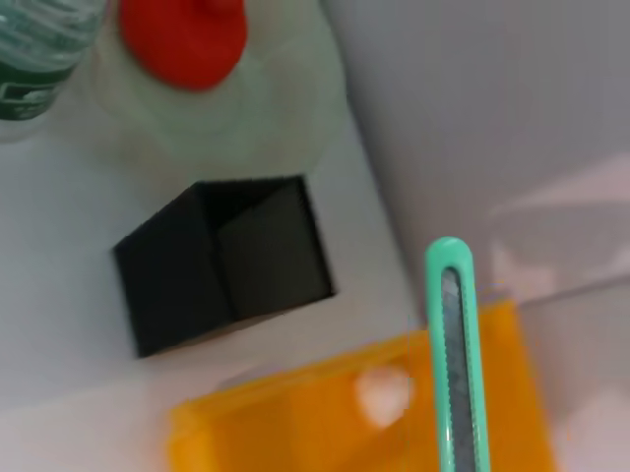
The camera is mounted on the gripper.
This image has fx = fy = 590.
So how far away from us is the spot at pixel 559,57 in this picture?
419 millimetres.
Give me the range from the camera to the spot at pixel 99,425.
336 millimetres.
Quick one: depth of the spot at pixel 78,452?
325 millimetres.
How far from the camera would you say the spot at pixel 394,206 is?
549 millimetres.
